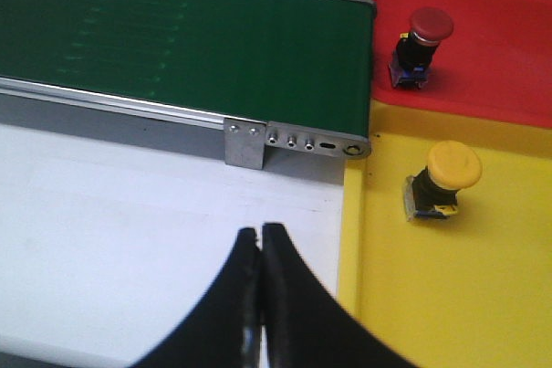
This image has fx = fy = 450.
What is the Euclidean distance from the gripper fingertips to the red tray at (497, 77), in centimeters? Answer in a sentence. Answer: From the fingertips, the distance to the red tray at (497, 77) comes to 43.5cm.
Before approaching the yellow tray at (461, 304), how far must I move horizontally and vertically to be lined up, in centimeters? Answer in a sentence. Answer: Pointing the fingers straight at the yellow tray at (461, 304) calls for a shift of 14.8cm to the right and 16.4cm down.
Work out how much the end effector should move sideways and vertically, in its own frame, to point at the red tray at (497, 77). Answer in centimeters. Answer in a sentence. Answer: The alignment correction needed for the red tray at (497, 77) in the gripper frame is 24.1cm to the right and 3.3cm down.
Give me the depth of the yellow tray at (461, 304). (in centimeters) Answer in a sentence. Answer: The yellow tray at (461, 304) is at a depth of 33.9cm.
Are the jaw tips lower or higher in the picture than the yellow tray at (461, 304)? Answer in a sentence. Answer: The jaw tips are higher in the picture.
